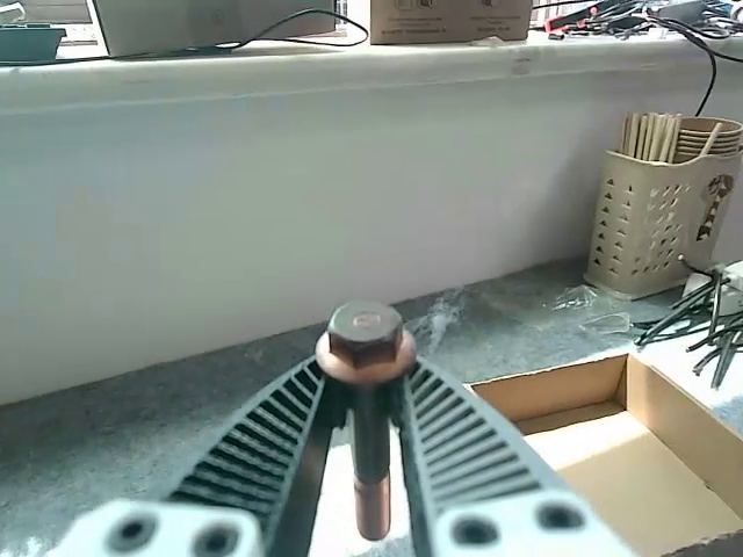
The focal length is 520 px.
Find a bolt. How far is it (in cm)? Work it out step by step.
Pixel: (365, 330)
Edge pixels: (329, 334), (402, 334)
Apparent size = 402 - 329 = 73 px
Real size: about 1.6 cm
Depth = focal length * real size / apparent size = 520 * 1.6 / 73 = 11.4 cm
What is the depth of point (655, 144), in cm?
57.4
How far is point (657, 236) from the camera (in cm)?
57.3
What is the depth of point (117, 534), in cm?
7.3
